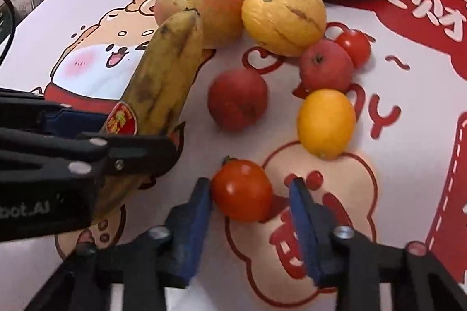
Question: Tell me how wide the small red tomato is. (in m)
Answer: 0.029 m

Question: Please report the distance between the lens and the banana. (in m)
Answer: 0.121 m

